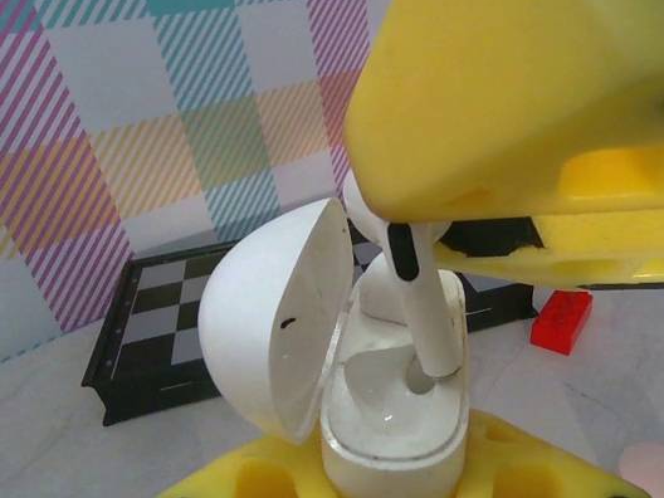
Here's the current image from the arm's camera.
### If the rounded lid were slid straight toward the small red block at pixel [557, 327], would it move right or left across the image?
right

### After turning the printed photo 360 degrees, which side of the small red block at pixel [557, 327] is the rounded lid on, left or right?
left

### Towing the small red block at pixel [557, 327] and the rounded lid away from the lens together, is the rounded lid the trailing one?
yes

